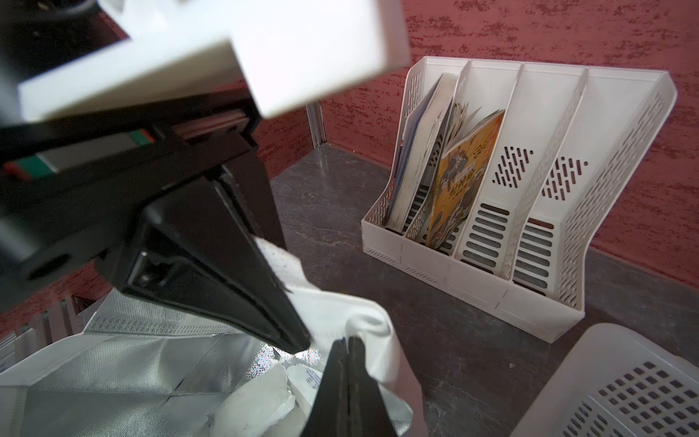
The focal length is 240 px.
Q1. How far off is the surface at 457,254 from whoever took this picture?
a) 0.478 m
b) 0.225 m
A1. a)

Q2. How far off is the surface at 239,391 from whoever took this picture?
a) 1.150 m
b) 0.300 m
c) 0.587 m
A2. b)

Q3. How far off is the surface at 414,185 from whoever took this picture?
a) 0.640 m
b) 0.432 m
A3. b)

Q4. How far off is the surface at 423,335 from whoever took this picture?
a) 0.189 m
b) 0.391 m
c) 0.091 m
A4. b)

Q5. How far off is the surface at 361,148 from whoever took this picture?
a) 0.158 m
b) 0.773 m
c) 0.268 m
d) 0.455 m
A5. b)

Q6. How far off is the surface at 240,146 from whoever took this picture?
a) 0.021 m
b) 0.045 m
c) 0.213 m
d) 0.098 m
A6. d)

